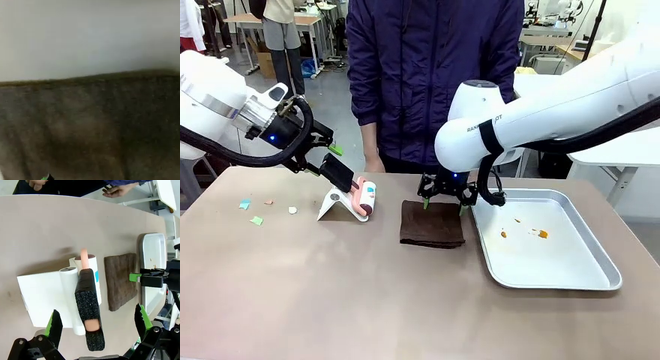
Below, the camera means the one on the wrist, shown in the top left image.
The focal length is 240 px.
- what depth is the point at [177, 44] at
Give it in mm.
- 140 mm
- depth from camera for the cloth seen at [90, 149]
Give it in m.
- 0.162 m
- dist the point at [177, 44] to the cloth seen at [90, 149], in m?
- 0.089 m
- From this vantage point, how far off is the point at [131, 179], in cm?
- 15.9 cm
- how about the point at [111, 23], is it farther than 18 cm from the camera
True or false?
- false
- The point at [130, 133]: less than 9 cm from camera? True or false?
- false
